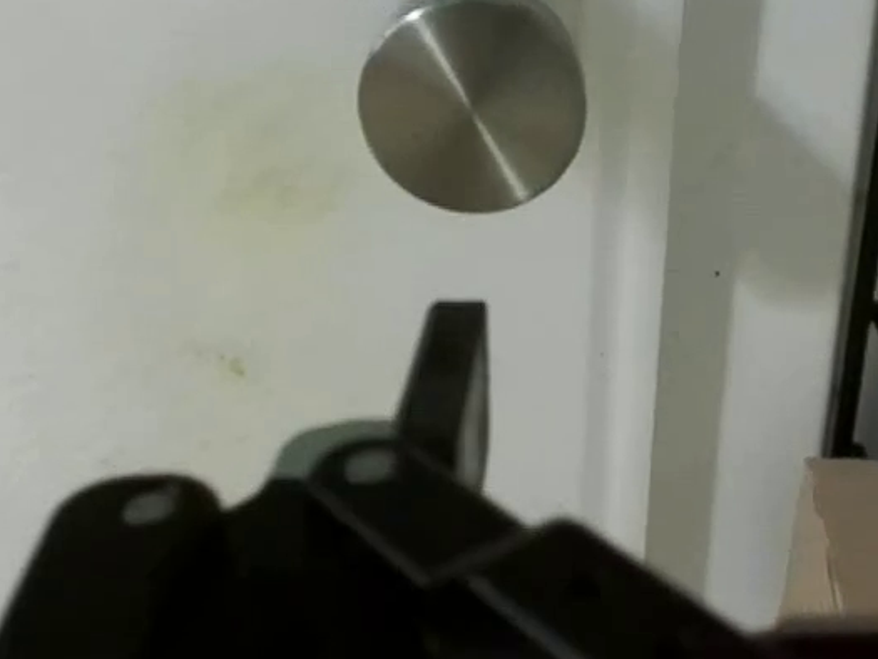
Q: More than 11 centimetres wide: is that true of the round silver metal lid at pixel <472, 89>?
A: Nope.
Q: I'd like the distance from the camera to the round silver metal lid at pixel <472, 89>. Use cm. Digits only.
A: 23.5
